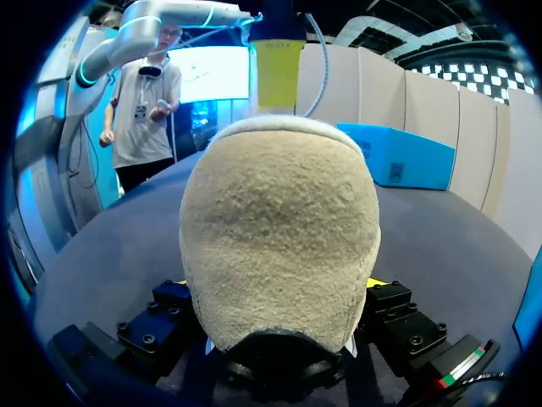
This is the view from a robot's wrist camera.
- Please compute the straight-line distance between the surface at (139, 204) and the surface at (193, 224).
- About 13 inches
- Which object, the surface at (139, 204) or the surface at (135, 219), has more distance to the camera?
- The surface at (139, 204)
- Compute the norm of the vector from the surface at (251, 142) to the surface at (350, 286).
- About 2 inches
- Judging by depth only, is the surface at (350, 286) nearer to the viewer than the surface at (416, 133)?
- Yes
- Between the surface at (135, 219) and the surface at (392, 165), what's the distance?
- About 21 inches
